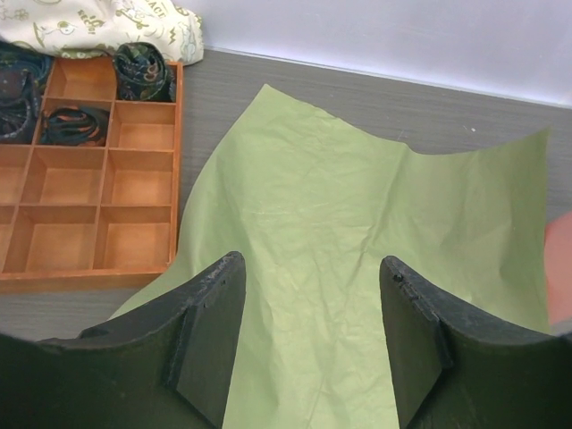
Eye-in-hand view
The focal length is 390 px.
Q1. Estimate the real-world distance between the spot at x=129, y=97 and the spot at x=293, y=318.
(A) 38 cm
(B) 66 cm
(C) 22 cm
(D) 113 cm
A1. A

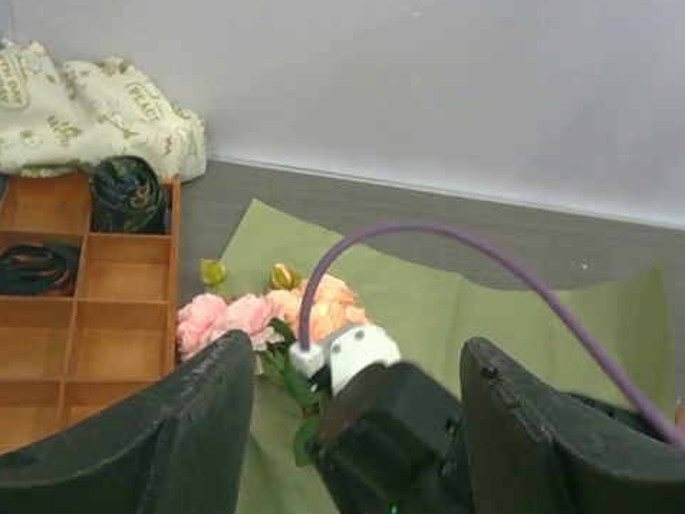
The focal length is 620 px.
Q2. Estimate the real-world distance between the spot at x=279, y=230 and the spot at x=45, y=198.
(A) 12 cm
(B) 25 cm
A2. B

